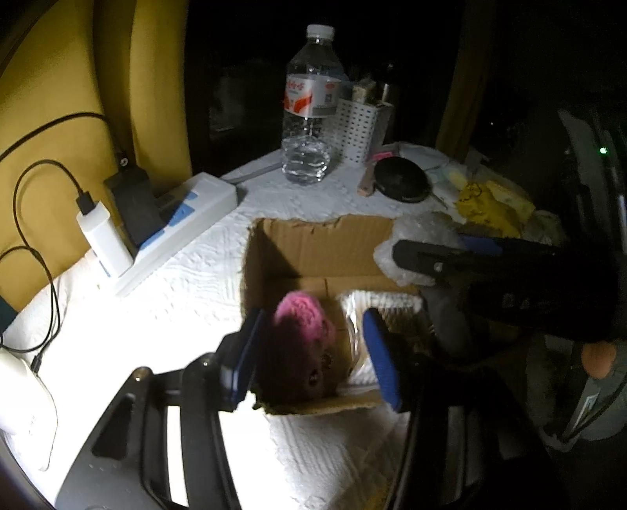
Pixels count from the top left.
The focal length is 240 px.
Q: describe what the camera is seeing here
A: A gripper reaches toward an open cardboard box holding a fuzzy pink item and a white packet, with a bottle, chargers and other clutter around it.
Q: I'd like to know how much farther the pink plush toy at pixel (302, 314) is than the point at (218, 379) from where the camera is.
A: 78 mm
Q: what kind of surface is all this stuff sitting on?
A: a white, textured cloth
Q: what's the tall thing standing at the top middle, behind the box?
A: a clear plastic water bottle
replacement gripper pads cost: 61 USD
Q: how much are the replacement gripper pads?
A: 61 USD
